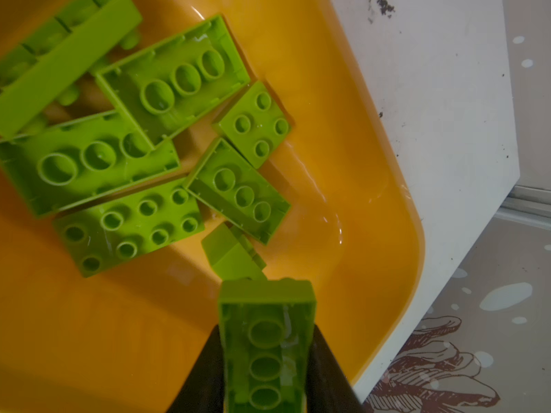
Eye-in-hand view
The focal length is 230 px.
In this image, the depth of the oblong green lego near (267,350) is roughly 7.7 centimeters.
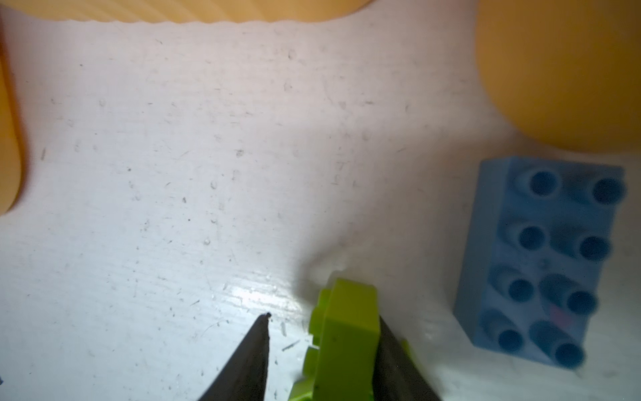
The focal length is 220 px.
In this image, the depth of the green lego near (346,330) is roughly 7.7 centimeters.
